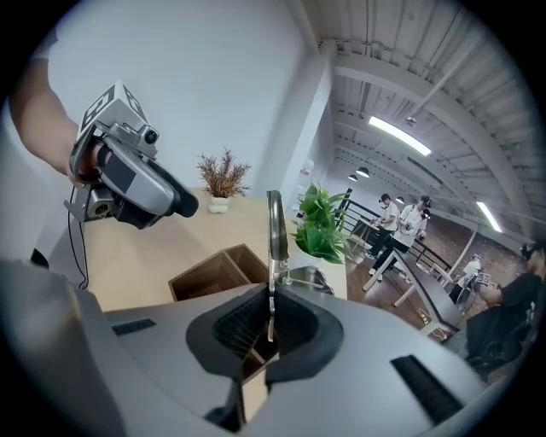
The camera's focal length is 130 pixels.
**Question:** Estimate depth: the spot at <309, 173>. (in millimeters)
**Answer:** 2095 millimeters from the camera.

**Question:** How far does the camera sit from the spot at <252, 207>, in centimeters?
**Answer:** It's about 80.5 centimeters away.

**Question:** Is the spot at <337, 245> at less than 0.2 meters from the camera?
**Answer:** nope

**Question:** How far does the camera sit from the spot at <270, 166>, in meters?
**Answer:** About 1.435 meters from the camera.

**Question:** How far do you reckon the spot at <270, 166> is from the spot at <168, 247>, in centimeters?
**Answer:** It's about 135.1 centimeters.

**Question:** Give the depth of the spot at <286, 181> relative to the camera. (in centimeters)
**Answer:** 156.1 centimeters from the camera.

